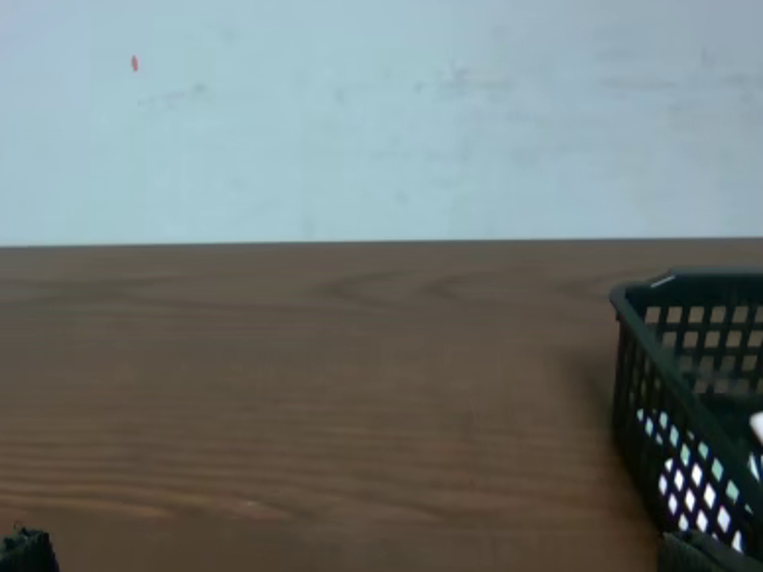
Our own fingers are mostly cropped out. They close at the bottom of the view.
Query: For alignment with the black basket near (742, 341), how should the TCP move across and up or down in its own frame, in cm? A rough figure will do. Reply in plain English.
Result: Move 22 cm to the right and 9 cm down.
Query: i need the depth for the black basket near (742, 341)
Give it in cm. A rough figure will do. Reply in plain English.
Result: Looks like 36 cm.
